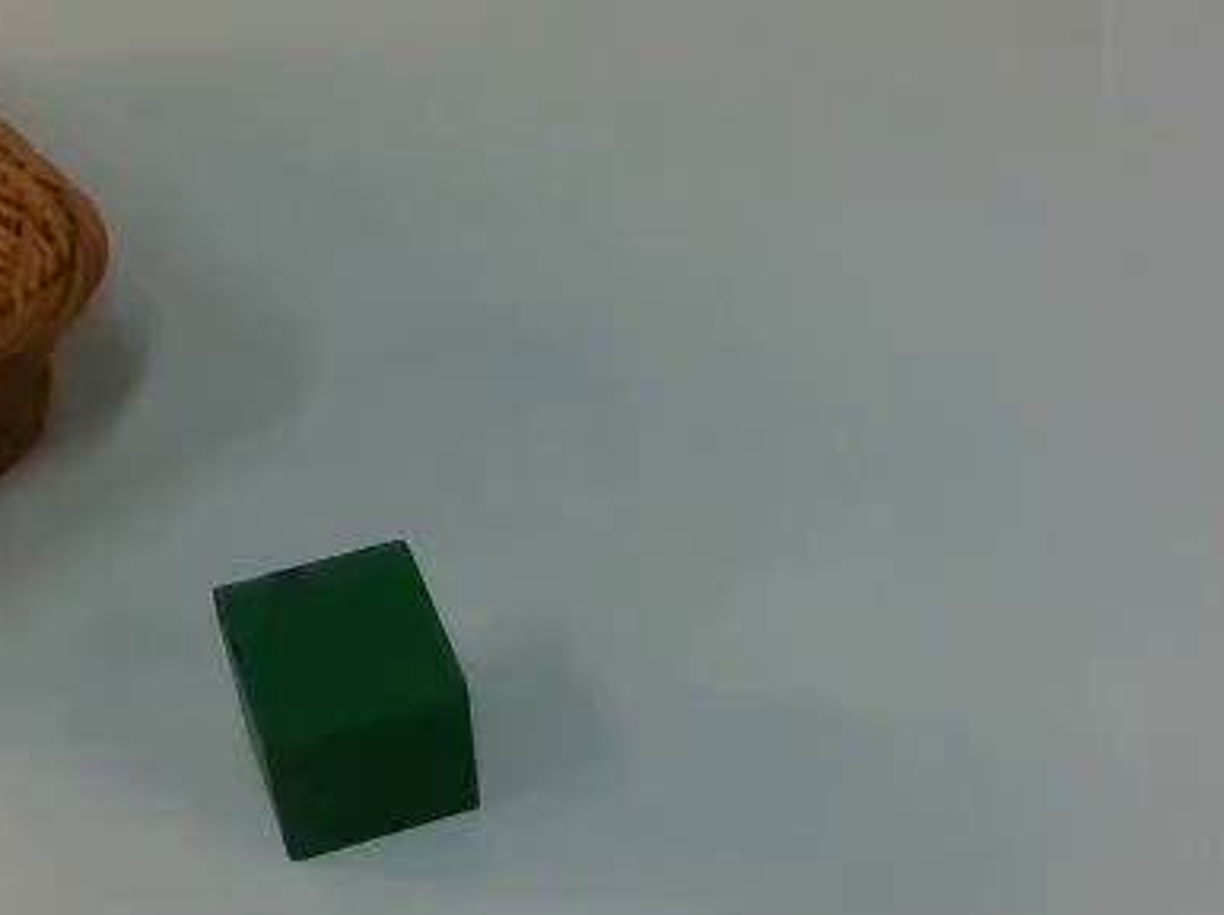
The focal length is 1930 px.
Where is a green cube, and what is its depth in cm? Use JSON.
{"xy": [348, 671], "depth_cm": 43.8}
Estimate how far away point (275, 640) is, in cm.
44.4
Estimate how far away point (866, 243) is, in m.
0.603
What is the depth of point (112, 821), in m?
0.475
